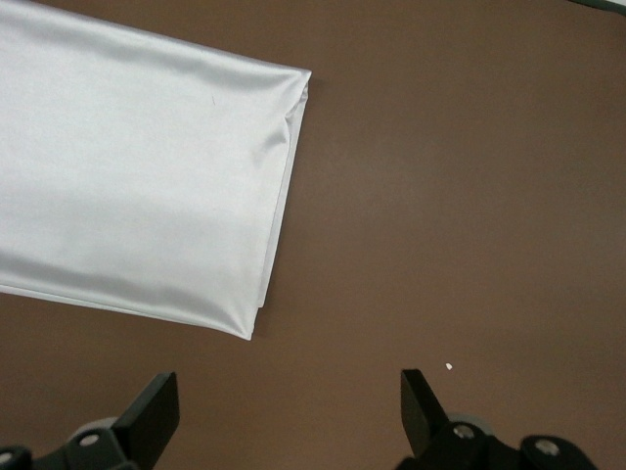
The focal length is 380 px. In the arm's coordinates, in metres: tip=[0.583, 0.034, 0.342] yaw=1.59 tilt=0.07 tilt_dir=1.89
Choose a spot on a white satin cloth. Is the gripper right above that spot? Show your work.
White satin cloth: pixel (149, 144)
Where the gripper would land: (287, 256)
Offset right in the image ≈ -0.170 m
Offset up in the image ≈ 0.148 m
Image right, in the arm's axes = (cos(yaw), sin(yaw)) = (cos(1.59), sin(1.59)) = (-0.019, 1.000)
Image up, in the arm's axes = (-sin(yaw), cos(yaw)) = (-1.000, -0.019)
Move = offset right × image right + offset up × image up = -0.170 × (-0.019, 1.000) + 0.148 × (-1.000, -0.019) = (-0.145, -0.173) m
New position = tip + move = (0.583, 0.034) + (-0.145, -0.173) = (0.438, -0.139) m
Distance to move = √((-0.145)² + (-0.173)²) = 0.226 m
Lined up (within 0.02 m)? 0.226 ≥ 0.02, so no
